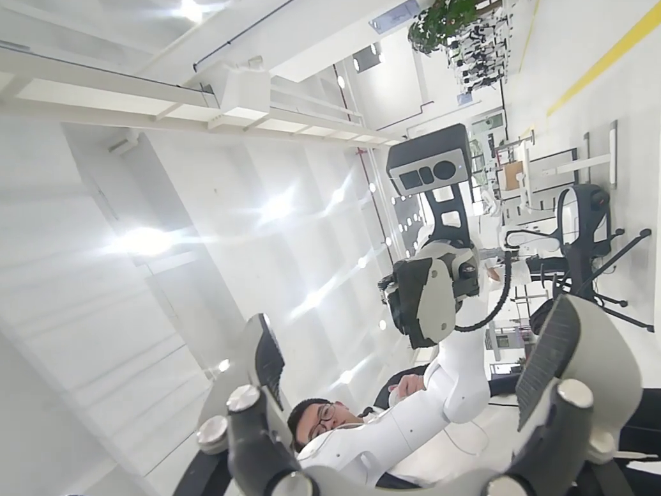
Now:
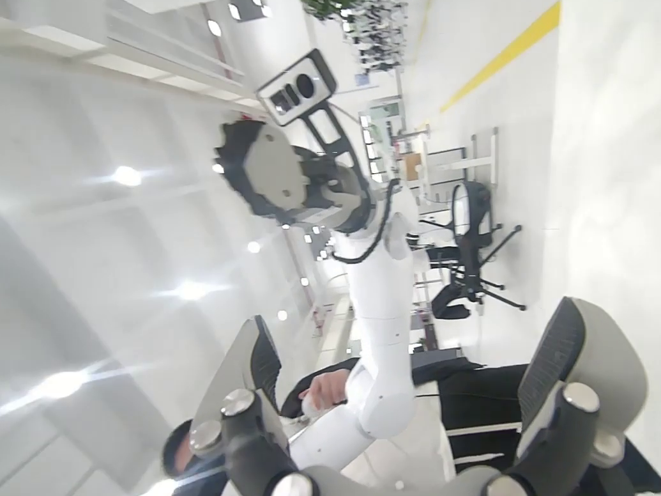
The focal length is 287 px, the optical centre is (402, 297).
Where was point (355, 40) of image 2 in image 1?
[458, 63]
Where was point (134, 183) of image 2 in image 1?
[280, 214]
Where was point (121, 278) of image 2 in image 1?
[268, 287]
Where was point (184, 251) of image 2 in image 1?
[309, 266]
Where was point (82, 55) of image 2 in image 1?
[254, 123]
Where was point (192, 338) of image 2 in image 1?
[311, 339]
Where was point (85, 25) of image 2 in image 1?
[256, 99]
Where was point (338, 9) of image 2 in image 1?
[443, 39]
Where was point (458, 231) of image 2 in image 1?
[566, 239]
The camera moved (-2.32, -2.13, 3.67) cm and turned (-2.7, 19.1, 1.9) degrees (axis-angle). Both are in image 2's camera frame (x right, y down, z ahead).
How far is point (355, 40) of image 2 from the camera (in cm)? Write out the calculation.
In image 1: (458, 63)
Lens distortion: small
Corrected for the turn = (458, 63) rotated by (2.7, -19.1, -1.9) degrees = (353, 41)
Shift in x = 353 - 355 = -2 px, too small to triangulate
Depth by eye: about 533.2 cm
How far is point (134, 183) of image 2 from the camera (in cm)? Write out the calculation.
In image 1: (280, 214)
Lens distortion: small
Corrected for the turn = (280, 214) rotated by (2.7, -19.1, -1.9) degrees = (135, 184)
Shift in x = 135 - 134 = 1 px, too small to triangulate
Depth by eye: about 407.2 cm
